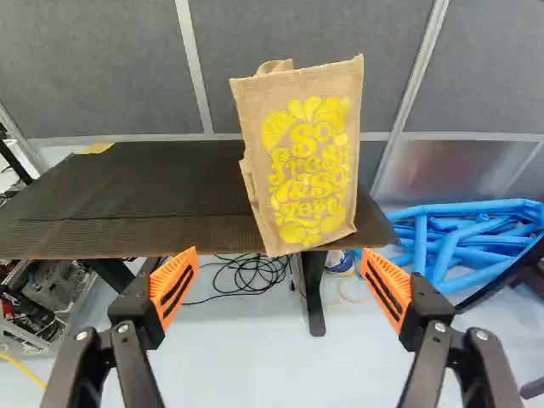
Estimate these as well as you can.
In this picture, how far from the camera is the spot at pixel x=498, y=150? Roughly is fine. Reply in plain English.
Roughly 106 cm.

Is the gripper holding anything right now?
No, it's open and empty.

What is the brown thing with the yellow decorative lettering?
A paper bag.

Camera distance of the spot at pixel x=245, y=392? Roughly is fine. Reply in plain English.
Roughly 75 cm.

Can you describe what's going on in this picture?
A two-fingered gripper with orange tips faces a dark table with a brown bag with yellow printing on it, with black cables and blue tubes on the floor behind.

What's the camera depth reading for the black table at pixel x=110, y=204? Roughly is fine. Reply in plain English.
Roughly 57 cm.

